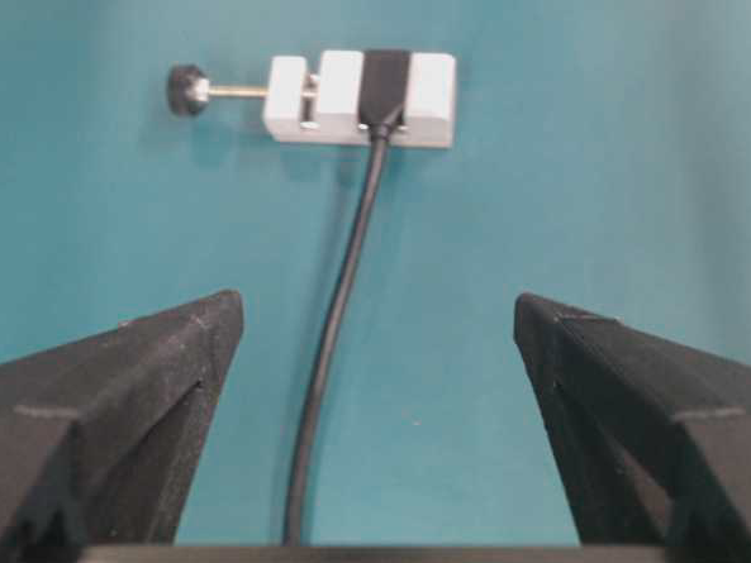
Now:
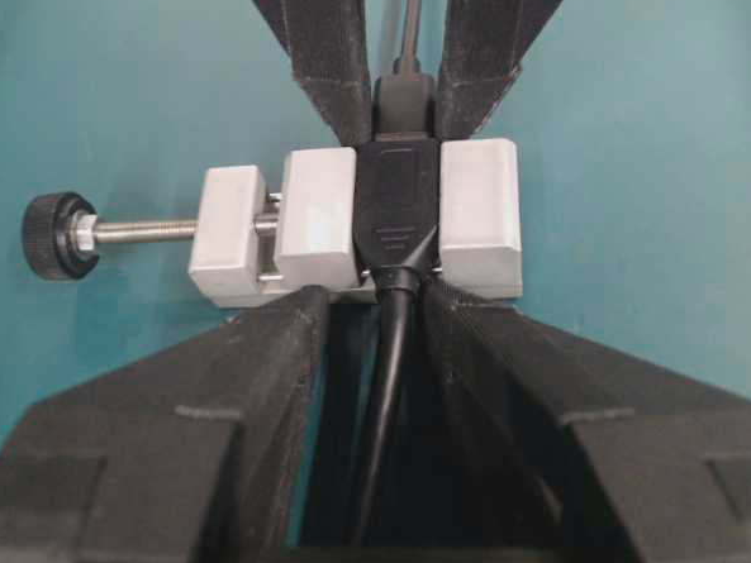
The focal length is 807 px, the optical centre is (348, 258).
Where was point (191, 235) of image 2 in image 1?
[264, 97]
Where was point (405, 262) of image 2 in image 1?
[385, 121]
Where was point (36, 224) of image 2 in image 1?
[175, 82]
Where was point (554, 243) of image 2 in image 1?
[472, 116]
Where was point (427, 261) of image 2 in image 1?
[397, 121]
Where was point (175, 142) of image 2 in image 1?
[250, 37]
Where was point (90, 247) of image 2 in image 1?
[204, 98]
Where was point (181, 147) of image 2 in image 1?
[254, 40]
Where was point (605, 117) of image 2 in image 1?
[513, 43]
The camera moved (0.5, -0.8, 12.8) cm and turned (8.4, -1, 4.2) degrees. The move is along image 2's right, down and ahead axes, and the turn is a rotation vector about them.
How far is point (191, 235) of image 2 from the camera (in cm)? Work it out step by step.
Match in image 1: (264, 97)
Lens distortion: small
With the camera's turn undone = (264, 97) rotated by (-8.4, 1, -4.2) degrees = (273, 223)
Parallax in x = 273 - 191 = 82 px
Pixels from centre = 273 - 348 = -75 px
Depth = (focal length * move right - pixels from centre * move ahead) / parallax = (807 * 0.5 - (-75) * 12.8) / 82 = (403.5 - (-960)) / 82 = 1363.5 / 82 = 16.6 cm
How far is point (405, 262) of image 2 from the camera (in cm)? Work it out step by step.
Match in image 1: (385, 121)
Lens distortion: small
With the camera's turn undone = (385, 121) rotated by (-8.4, 1, -4.2) degrees = (393, 238)
Parallax in y = 238 - 262 = -24 px
Pixels from centre = 238 - 258 = -20 px
Depth = (focal length * move down - pixels from centre * move ahead) / parallax = (807 * (-0.8) - (-20) * 12.8) / (-24) = (-645.6 - (-256)) / (-24) = -389.6 / (-24) = 16.2 cm
